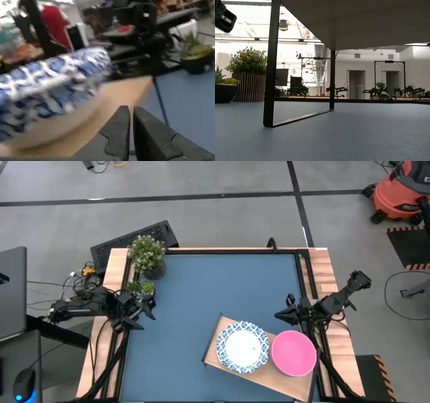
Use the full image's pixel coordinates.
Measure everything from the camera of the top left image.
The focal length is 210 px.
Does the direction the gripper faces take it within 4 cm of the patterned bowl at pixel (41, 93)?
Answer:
no
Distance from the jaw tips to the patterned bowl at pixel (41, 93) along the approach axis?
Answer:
~72 mm
